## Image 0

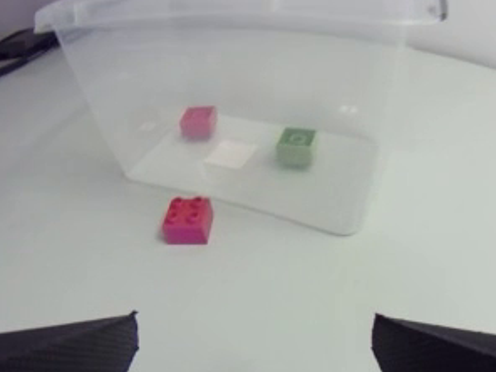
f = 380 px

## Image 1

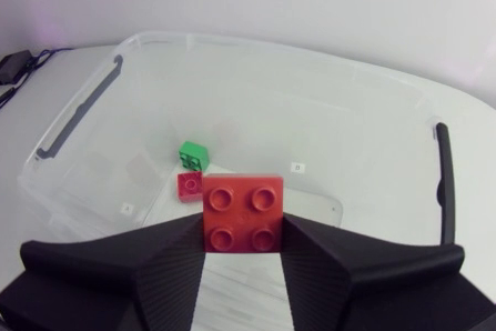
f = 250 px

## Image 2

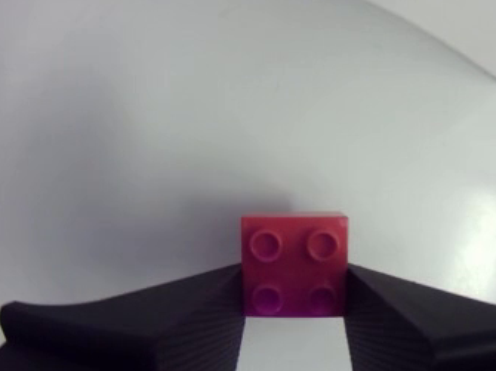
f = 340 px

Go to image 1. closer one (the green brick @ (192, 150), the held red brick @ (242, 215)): the held red brick
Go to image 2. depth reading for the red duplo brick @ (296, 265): 9.7 cm
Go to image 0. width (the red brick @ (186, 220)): 3.7 cm
